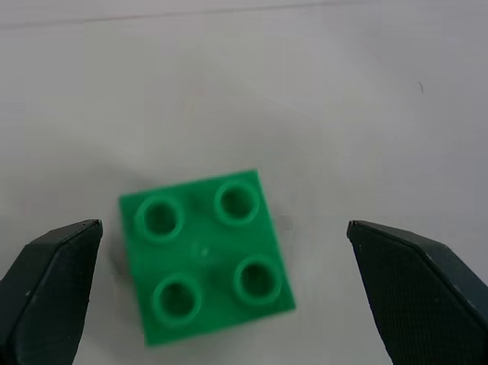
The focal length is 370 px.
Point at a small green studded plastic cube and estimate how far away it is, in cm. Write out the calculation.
Position in the image: (206, 265)
Edges: (131, 272), (276, 240)
Size in the image = √((276 − 131)² + (272 − 240)²) = 148 px
Real size ≈ 3.6 cm
Depth = focal length × real size ÷ size in the image = 370 × 3.6 ÷ 148 = 9.0 cm
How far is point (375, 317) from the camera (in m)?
0.085
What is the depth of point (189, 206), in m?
0.091
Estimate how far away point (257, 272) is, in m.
0.088
